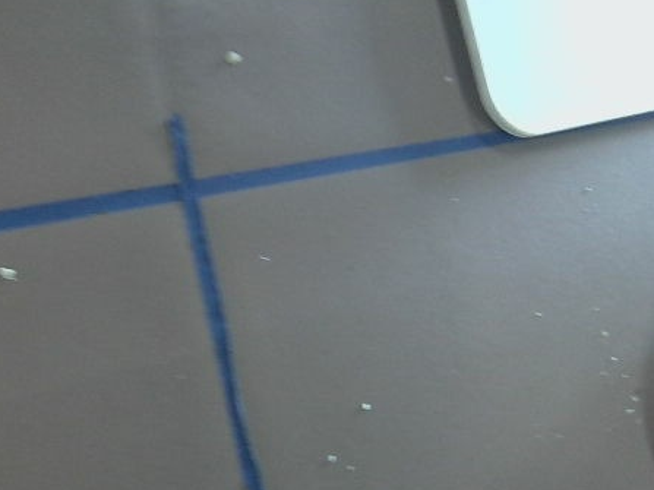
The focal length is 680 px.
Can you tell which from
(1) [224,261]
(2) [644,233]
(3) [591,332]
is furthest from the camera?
(2) [644,233]

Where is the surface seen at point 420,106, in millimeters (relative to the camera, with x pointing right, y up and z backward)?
(57, 85, -433)

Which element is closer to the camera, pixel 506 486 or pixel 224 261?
pixel 224 261

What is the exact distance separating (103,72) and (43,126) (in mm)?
42

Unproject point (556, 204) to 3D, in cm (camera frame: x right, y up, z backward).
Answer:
(15.5, 2.7, -47.9)

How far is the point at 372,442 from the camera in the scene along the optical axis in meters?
0.37

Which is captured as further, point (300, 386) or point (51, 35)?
point (300, 386)

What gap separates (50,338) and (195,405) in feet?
0.25

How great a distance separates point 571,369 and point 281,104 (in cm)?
25.7

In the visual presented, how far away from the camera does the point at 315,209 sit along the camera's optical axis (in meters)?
0.38

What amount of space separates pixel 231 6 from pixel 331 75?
0.223ft

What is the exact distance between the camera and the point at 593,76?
0.52 m

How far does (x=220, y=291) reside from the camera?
345 mm

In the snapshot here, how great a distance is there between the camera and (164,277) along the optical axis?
1.086ft

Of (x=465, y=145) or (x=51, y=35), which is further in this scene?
(x=465, y=145)

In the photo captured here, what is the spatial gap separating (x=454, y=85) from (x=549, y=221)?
0.367 feet

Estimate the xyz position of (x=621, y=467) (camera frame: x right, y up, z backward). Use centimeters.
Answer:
(19.7, -15.0, -46.6)

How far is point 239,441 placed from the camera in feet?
1.10

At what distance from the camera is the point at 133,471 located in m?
0.31

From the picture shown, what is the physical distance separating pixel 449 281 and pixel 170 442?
7.71 inches

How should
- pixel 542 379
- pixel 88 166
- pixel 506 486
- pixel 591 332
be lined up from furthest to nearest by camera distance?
pixel 591 332, pixel 542 379, pixel 506 486, pixel 88 166

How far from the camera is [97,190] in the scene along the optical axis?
32.2 cm

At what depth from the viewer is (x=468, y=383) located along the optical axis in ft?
1.36
